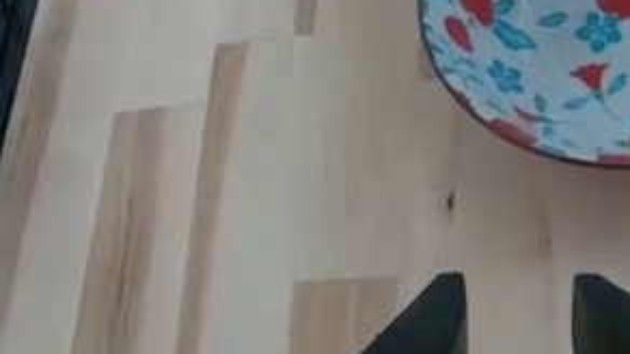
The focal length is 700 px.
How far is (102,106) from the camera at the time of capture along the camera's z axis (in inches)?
12.43

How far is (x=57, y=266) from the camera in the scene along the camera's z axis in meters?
0.295

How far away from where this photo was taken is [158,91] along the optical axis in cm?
30.7

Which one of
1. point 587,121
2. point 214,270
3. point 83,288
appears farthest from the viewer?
point 83,288

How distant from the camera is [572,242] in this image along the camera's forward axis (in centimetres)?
21.6

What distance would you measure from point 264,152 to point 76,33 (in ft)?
0.390

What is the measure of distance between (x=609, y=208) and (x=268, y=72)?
144mm

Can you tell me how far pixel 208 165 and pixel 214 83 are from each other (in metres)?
0.036

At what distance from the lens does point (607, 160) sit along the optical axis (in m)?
0.168

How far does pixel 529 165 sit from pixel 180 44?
0.160 metres

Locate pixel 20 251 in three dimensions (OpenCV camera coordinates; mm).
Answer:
(-115, 30, 305)

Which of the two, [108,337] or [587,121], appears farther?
[108,337]

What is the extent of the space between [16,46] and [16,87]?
0.86 inches

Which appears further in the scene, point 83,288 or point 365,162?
point 83,288

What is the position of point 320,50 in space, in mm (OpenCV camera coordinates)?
(3, -50, 282)

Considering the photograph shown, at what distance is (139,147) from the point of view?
0.984 feet

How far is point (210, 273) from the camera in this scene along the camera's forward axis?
0.875 feet

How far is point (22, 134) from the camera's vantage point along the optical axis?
0.328m

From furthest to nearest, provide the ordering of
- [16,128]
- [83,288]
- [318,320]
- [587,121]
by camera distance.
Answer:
[16,128] → [83,288] → [318,320] → [587,121]

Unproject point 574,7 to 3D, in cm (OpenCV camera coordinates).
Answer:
(8.8, -5.8, 22.6)

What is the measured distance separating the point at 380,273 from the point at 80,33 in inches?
7.27

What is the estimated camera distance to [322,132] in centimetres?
26.8

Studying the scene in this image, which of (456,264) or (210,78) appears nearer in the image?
(456,264)
